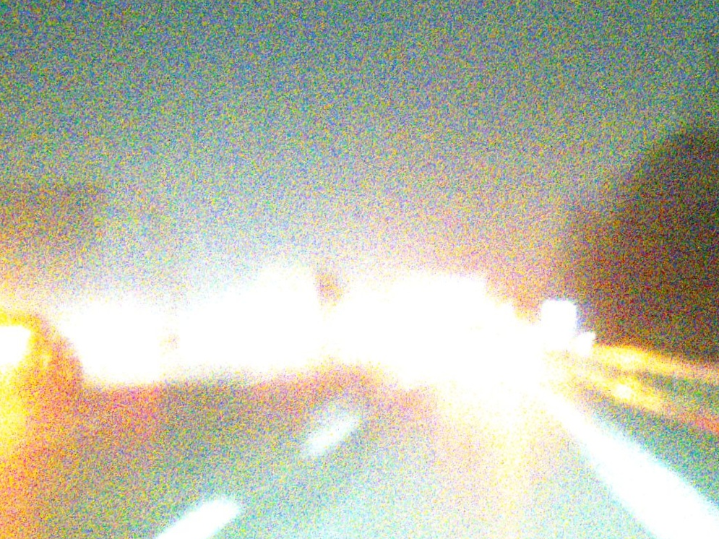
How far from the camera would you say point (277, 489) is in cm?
1110

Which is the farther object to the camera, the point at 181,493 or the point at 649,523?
the point at 181,493

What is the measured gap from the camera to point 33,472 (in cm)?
1240

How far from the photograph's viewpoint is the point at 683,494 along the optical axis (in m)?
10.2

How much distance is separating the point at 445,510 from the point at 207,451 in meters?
5.09

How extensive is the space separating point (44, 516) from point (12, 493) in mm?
1668

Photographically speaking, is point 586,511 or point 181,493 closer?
point 586,511

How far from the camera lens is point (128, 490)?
11121 mm

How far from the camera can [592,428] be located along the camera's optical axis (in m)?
17.4

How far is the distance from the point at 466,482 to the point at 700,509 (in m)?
2.68

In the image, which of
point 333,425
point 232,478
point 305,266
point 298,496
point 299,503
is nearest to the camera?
point 299,503

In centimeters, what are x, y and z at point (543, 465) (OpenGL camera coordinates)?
(202, -205, -1261)

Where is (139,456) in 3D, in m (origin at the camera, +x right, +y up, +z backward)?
(-2.57, -2.10, -14.02)

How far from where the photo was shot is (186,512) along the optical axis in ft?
31.6

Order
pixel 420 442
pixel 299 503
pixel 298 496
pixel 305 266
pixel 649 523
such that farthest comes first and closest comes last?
1. pixel 305 266
2. pixel 420 442
3. pixel 298 496
4. pixel 299 503
5. pixel 649 523

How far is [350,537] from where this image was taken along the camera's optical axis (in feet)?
27.8

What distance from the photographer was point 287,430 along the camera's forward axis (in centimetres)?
1689

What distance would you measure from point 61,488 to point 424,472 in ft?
11.8

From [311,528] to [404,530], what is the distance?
696 mm

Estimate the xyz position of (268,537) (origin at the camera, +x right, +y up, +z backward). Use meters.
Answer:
(-0.67, -1.89, -8.71)

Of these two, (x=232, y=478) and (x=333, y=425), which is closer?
(x=232, y=478)

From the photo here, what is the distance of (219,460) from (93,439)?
2874 mm

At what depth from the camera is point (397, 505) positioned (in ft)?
32.5
